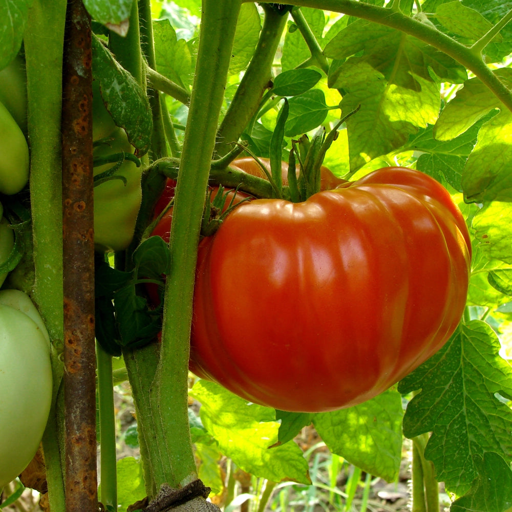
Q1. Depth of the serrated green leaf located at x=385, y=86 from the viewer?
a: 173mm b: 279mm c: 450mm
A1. c

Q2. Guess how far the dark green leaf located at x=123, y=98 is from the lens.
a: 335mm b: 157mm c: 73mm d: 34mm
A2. a

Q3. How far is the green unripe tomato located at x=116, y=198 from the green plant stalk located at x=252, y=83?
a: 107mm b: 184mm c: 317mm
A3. a

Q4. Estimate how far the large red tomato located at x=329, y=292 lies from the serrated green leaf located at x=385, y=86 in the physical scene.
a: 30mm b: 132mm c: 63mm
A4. b

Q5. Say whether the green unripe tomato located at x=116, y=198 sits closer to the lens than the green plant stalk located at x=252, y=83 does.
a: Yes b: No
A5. a

